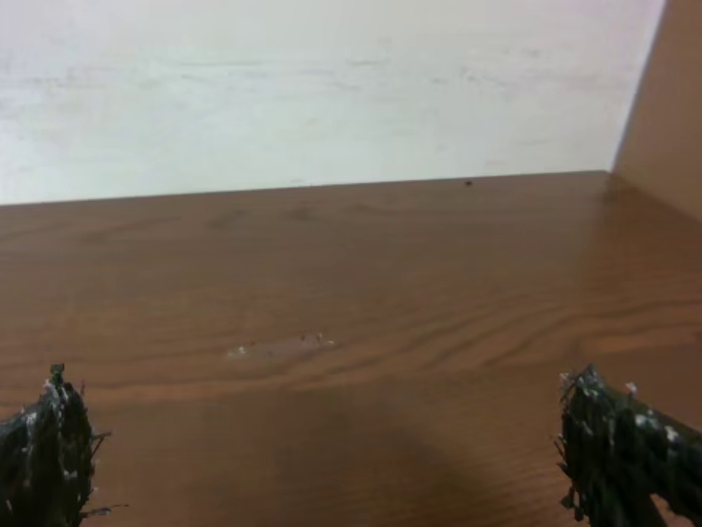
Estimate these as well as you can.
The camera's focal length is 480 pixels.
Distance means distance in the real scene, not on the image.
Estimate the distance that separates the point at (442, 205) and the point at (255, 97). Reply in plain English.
The point at (255, 97) lies at a distance from the point at (442, 205) of about 25.1 cm.
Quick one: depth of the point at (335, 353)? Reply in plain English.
Relative to the camera, the point at (335, 353) sits at a depth of 34.8 cm.
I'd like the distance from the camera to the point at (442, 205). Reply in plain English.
Measured from the camera, the point at (442, 205) is 56.4 cm away.
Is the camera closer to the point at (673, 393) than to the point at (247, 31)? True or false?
true
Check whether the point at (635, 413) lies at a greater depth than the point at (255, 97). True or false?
false
